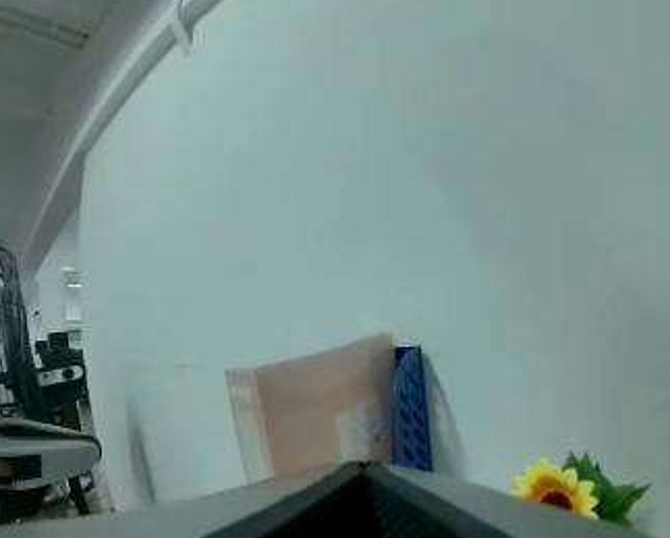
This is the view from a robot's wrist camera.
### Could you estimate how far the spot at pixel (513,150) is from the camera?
Maybe 35.7 cm.

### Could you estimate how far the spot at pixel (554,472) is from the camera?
Maybe 22.2 cm.

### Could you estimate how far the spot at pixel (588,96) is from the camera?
Maybe 30.6 cm.

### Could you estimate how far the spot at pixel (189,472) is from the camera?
Maybe 69.4 cm.

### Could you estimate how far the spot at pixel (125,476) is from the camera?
Maybe 97.8 cm.

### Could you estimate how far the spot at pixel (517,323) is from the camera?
Maybe 33.4 cm.

